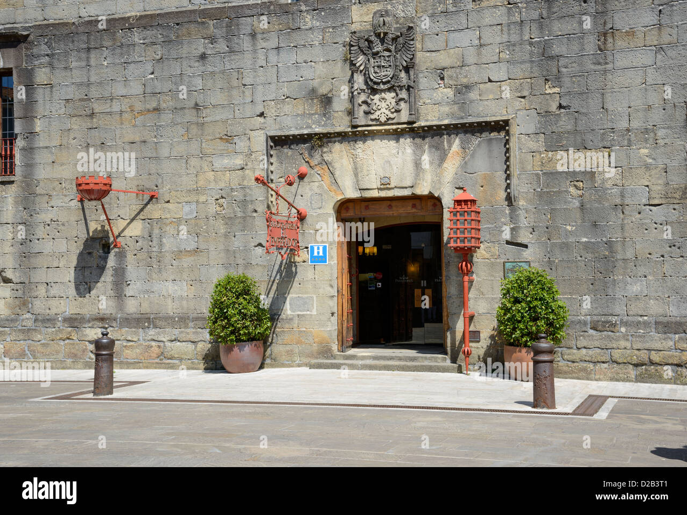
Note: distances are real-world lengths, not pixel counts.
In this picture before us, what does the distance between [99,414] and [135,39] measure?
805 cm

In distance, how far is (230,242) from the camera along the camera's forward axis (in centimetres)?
1251

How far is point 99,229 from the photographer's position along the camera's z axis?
13.1 meters

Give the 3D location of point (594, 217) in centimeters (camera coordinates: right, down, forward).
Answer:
(393, -62, 1082)

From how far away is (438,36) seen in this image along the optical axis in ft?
38.4

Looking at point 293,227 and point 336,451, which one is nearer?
point 336,451

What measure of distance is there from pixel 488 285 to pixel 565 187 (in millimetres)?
1999

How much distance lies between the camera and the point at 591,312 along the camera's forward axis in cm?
1079

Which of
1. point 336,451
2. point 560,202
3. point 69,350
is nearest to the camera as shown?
point 336,451

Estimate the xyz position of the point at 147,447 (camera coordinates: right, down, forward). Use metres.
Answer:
(-1.67, 1.62, 5.89)

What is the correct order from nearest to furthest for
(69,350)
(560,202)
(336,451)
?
(336,451) → (560,202) → (69,350)

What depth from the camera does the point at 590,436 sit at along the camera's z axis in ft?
20.9

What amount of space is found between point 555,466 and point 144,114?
410 inches

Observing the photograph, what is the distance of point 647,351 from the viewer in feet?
34.4

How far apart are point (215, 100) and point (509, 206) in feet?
18.5

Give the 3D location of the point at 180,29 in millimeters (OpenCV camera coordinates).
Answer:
(-3038, -4258, 12882)

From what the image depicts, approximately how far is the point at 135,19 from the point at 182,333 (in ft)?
19.7

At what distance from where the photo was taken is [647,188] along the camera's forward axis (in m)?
10.6

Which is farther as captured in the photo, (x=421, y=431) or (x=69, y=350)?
(x=69, y=350)

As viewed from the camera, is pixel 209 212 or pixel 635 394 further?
pixel 209 212

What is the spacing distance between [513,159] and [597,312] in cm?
277

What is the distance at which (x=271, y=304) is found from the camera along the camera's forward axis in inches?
487

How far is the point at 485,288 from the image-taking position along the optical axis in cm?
1142
